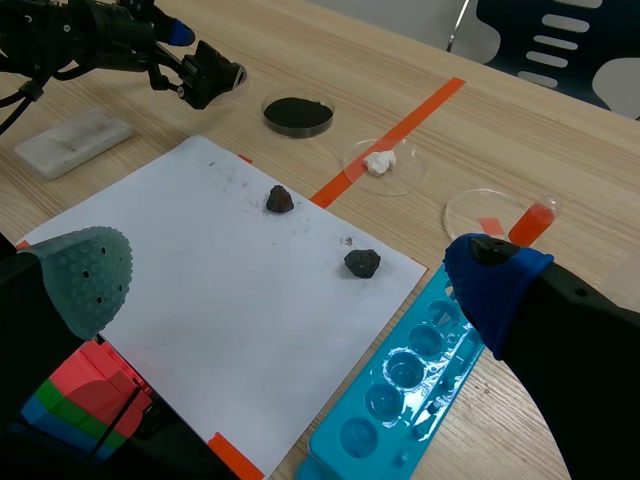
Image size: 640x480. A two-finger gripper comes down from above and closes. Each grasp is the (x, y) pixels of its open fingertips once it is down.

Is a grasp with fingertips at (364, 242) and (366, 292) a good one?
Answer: Yes

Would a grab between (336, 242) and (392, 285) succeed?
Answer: Yes

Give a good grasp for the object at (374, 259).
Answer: [[361, 247], [363, 286]]

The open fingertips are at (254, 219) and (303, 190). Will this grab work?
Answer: Yes

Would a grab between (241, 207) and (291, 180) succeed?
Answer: No

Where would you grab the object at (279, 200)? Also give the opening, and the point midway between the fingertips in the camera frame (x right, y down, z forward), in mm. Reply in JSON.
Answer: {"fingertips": [[275, 221], [285, 184]], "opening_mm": 50, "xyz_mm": [-45, -35, 386]}

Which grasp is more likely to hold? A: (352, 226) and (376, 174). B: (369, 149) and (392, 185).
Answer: B

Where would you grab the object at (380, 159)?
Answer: [[366, 188], [392, 145]]

